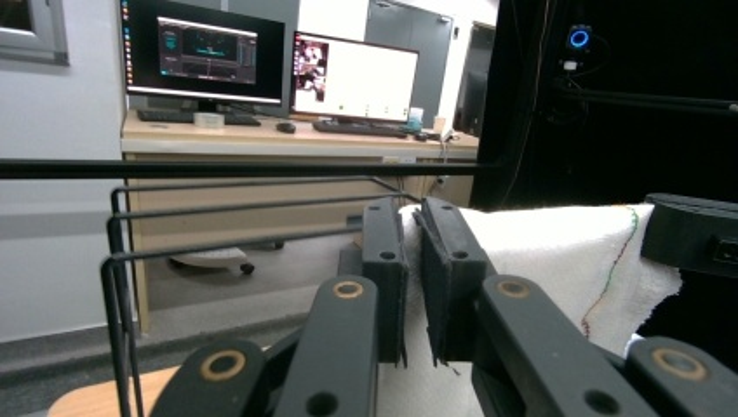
Question: Straight-line distance, the surface at column 40, row 145 to the surface at column 21, row 291?
A: 0.45 meters B: 1.43 meters C: 0.26 meters D: 0.81 meters
Answer: A: 0.45 meters

Question: Straight-line distance, the surface at column 268, row 252 to the surface at column 143, row 346?
A: 0.52 meters B: 0.85 meters
Answer: B: 0.85 meters

Question: Straight-line distance, the surface at column 68, row 254 to the surface at column 484, row 138?
A: 0.88 meters B: 1.48 meters C: 2.51 meters
Answer: B: 1.48 meters

Question: Check whether the surface at column 268, row 252 lies at a greater depth than the surface at column 143, row 346.
A: No B: Yes
Answer: B: Yes

